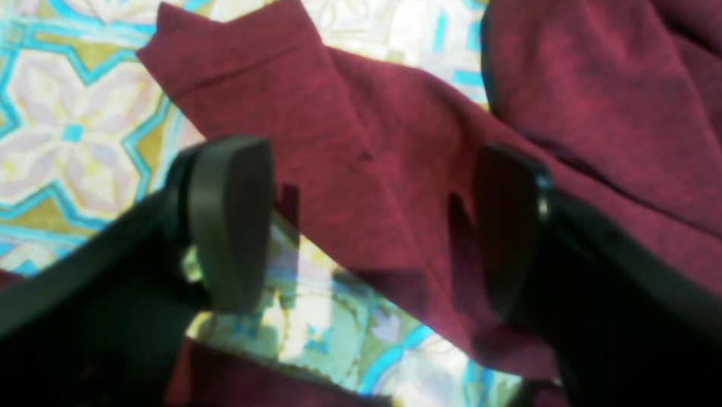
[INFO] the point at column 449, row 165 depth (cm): 16.6
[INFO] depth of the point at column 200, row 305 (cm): 9.0
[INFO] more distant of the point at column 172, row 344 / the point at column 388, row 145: point at column 388, row 145
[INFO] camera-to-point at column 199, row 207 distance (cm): 7.9
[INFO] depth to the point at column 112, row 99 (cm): 17.3
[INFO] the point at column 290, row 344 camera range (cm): 16.5
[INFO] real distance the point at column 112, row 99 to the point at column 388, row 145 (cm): 11.7
